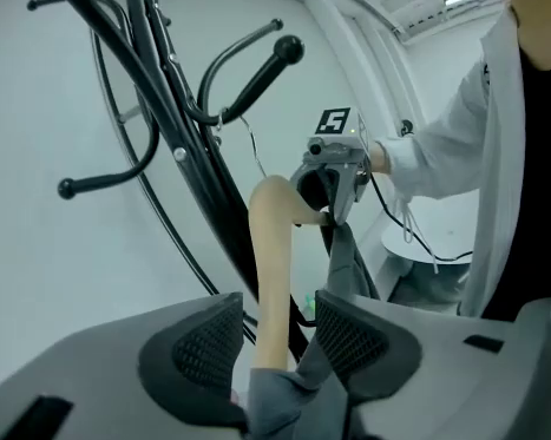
The camera sees the spot at (199,225) at a depth of 0.649 meters.
The spot at (258,149) appears at a camera distance of 0.778 meters.
Measured from the camera, the farther of the spot at (346,93) and the spot at (284,146) is the spot at (346,93).
Measured from the camera, the spot at (308,161) is 0.278 meters away.
The nearer to the camera, of the spot at (195,157) and the spot at (261,110), is the spot at (195,157).
Measured point to point, the spot at (284,146) and the spot at (346,93) are 0.886 meters apart.
